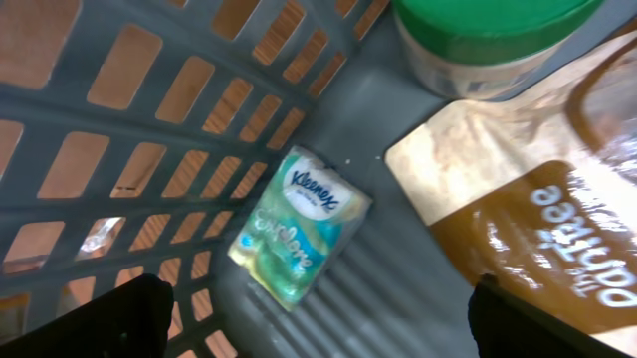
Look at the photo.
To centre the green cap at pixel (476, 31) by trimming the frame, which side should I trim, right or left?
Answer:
Left
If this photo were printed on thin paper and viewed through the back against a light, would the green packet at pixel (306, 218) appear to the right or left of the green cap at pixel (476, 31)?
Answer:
Right
